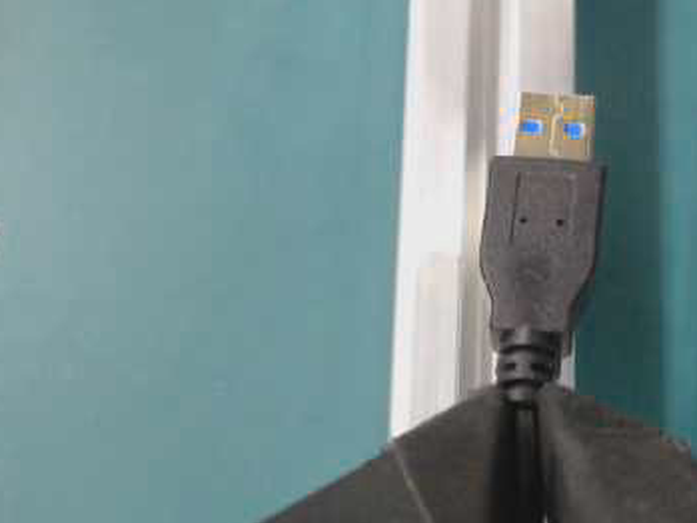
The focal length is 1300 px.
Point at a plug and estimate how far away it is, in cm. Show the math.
Pixel: (542, 228)
Edges: (483, 242), (596, 254)
Span in the image = √((596 − 483)² + (254 − 242)²) = 114 px
True span ≈ 1.4 cm
Depth = focal length × true span / span in the image = 1300 × 1.4 / 114 = 16.0 cm
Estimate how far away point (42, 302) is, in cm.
23.7
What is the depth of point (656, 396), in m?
0.240
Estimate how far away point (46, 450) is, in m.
0.228
